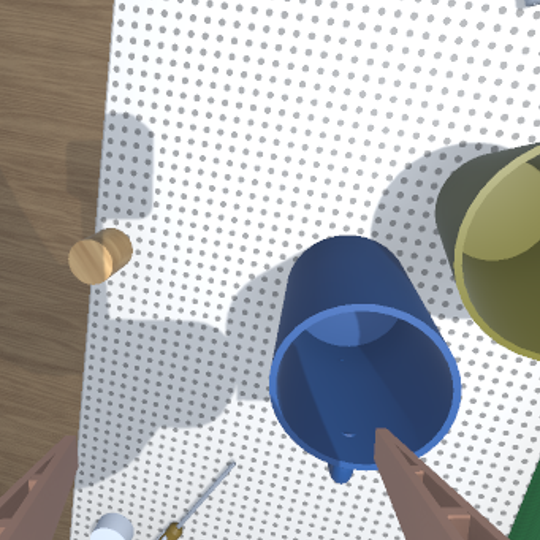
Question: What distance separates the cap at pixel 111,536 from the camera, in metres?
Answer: It's roughly 0.367 m from the lens.

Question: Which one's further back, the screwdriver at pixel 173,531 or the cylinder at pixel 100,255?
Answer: I think the screwdriver.

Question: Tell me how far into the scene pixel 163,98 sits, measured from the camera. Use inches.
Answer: 11.1 in from the camera.

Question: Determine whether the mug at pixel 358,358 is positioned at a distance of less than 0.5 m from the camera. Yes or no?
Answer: Yes

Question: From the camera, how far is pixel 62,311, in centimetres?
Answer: Roughly 112.7 cm from the viewpoint.

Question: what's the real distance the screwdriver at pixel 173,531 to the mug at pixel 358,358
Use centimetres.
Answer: Best guess: 20.2 cm.

